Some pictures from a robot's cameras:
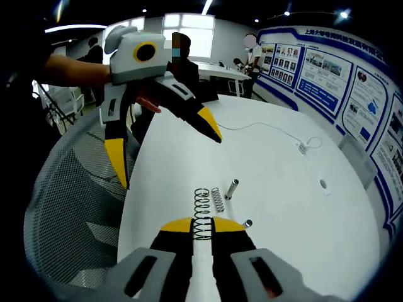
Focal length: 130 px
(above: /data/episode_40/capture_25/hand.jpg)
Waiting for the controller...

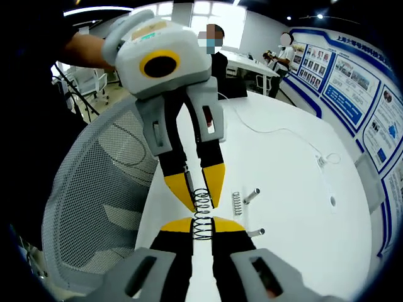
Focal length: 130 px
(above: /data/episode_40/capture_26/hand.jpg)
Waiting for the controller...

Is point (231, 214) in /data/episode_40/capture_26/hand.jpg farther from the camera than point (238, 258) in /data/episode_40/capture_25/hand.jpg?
Yep
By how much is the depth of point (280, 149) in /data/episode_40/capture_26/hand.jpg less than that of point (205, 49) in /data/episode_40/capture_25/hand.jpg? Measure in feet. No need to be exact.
10
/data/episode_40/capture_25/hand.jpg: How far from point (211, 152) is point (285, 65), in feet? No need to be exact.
11
